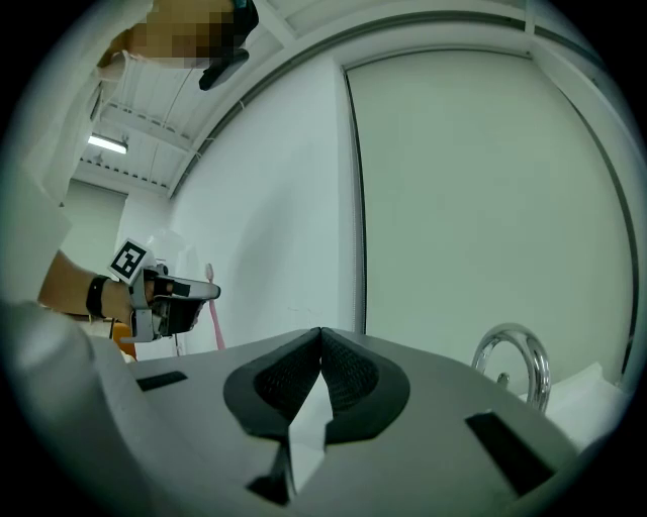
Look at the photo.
Input: Which one is more in the foreground, the spot at [370, 252] or the spot at [204, 140]?
A: the spot at [204, 140] B: the spot at [370, 252]
Output: B: the spot at [370, 252]
Input: How far does the spot at [427, 263] lie from the point of view of this shot?
A: 0.206m B: 0.426m C: 0.614m D: 0.296m
Output: D: 0.296m
Input: The spot at [346, 250] or the spot at [203, 297]: which one is farther away from the camera?
A: the spot at [346, 250] B: the spot at [203, 297]
Output: A: the spot at [346, 250]
Input: I need to know: is the spot at [312, 324] over 0.6m from the camera?
A: Yes B: No
Output: B: No
Input: Along the viewing direction, how far away is the spot at [421, 241]?
A: 0.310m B: 0.210m C: 0.458m D: 0.142m
Output: A: 0.310m
